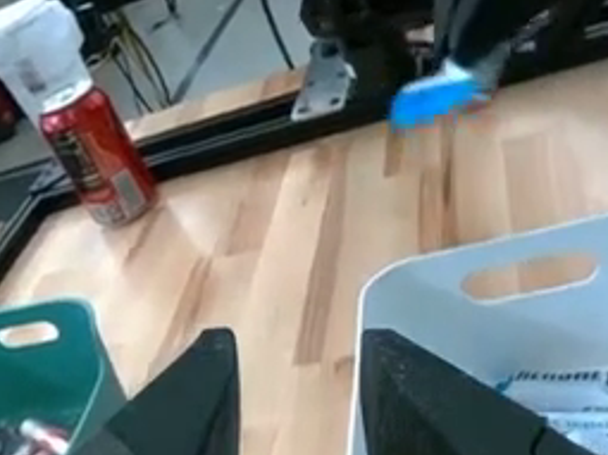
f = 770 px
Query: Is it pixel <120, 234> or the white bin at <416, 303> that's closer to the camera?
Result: Closer: the white bin at <416, 303>
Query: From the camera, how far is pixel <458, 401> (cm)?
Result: Around 8.3 centimetres.
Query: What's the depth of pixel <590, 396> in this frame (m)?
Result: Depth: 0.331 metres.
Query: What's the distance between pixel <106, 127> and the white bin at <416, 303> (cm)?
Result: Close to 38.1 centimetres.
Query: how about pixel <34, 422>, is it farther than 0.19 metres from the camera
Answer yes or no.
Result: Yes.
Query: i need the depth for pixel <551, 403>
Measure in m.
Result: Somewhere near 0.334 metres.
